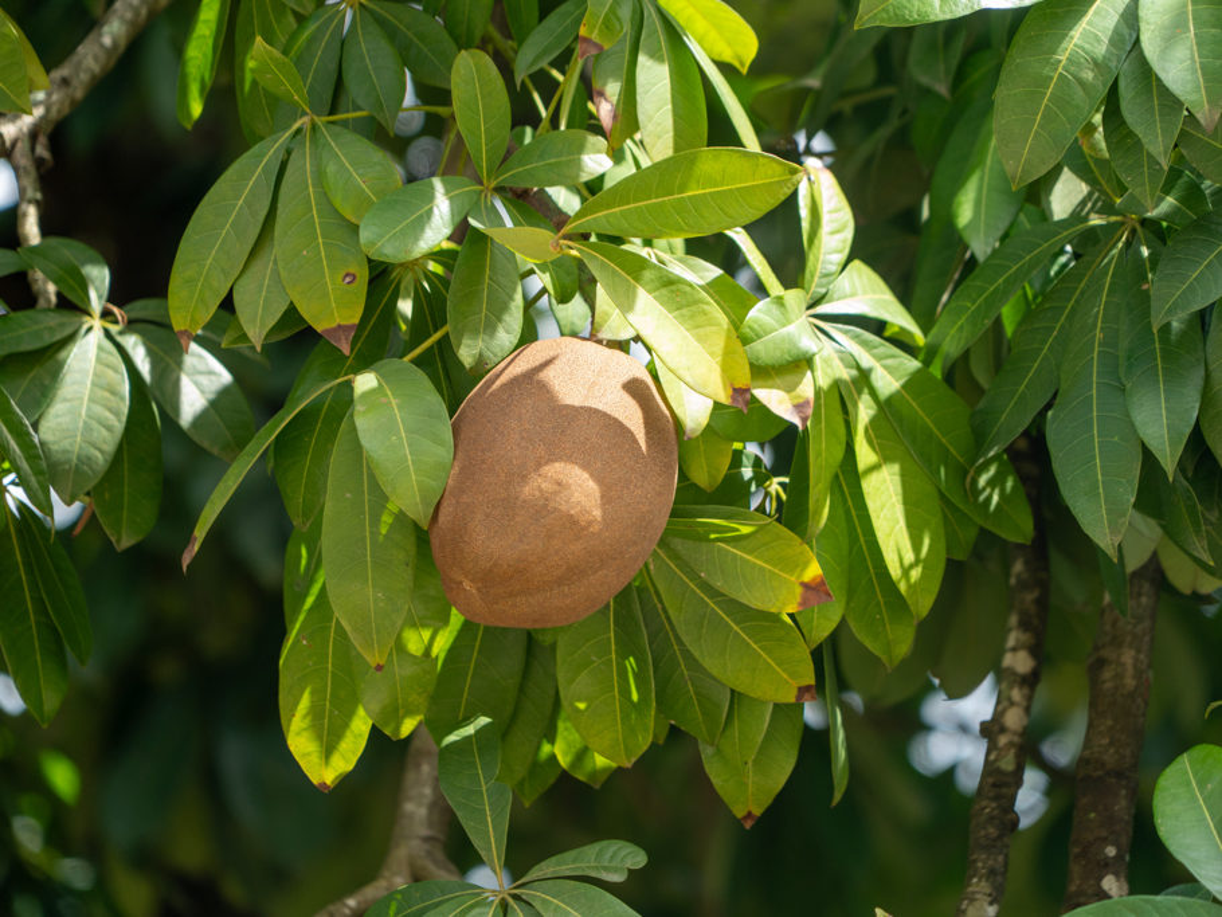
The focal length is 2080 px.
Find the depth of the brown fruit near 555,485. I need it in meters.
1.032 m

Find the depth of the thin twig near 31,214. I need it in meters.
1.391 m

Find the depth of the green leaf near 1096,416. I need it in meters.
1.174 m

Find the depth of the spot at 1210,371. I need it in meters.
1.162 m

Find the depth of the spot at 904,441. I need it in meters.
1.228 m

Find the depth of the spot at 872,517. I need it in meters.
1.201 m

